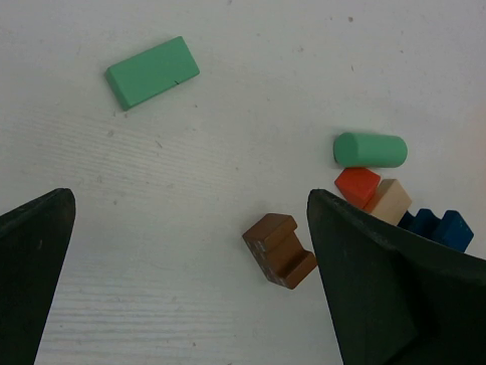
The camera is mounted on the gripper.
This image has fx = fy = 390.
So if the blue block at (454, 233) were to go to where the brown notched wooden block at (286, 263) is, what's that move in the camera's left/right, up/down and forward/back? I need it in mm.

146 to the left / 14 down / 36 back

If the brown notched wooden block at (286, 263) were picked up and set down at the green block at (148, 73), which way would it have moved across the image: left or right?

left

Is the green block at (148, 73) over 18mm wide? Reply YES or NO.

YES

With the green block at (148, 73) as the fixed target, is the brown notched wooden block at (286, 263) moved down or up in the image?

up

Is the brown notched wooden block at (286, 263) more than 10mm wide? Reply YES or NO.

YES

